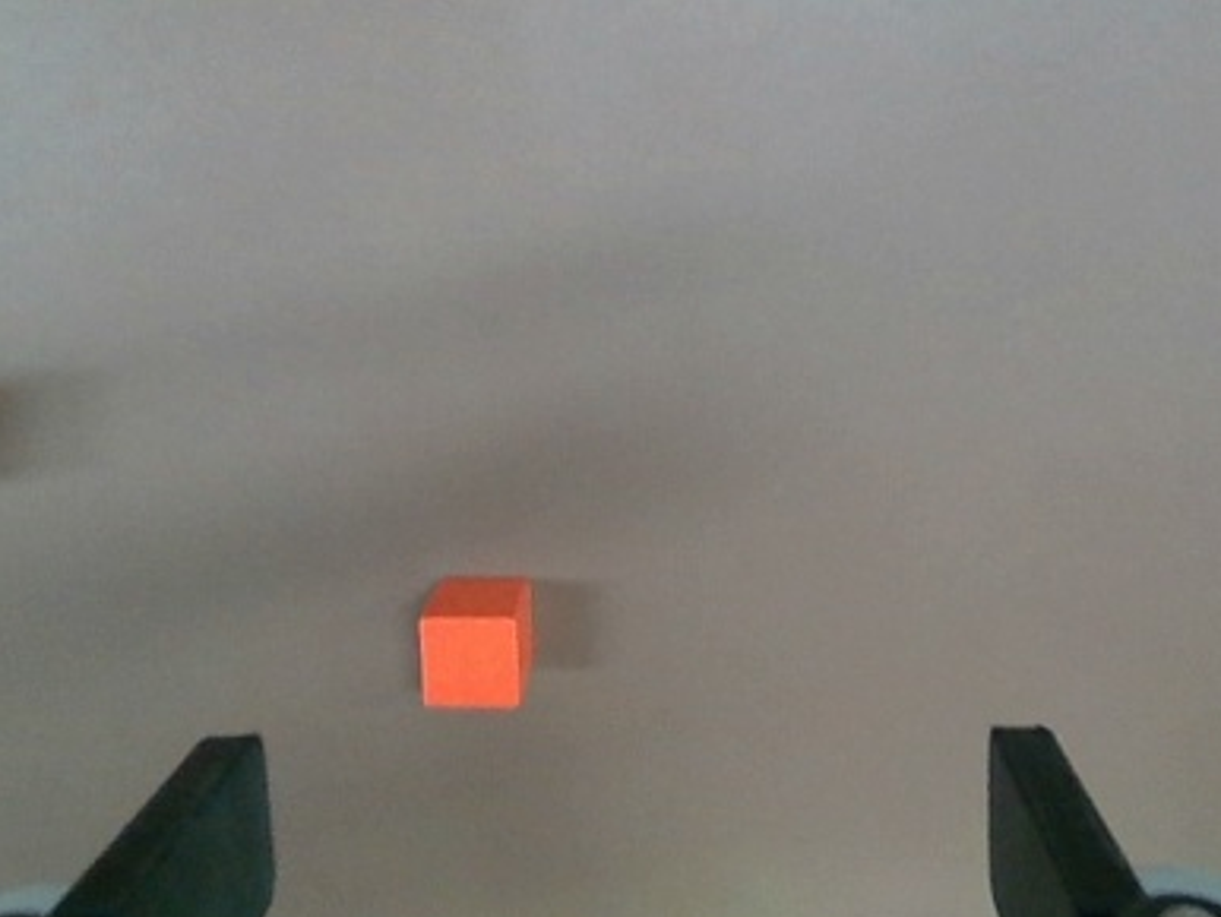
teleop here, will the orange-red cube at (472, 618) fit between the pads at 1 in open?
No.
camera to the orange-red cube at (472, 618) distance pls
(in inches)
24.2 in.
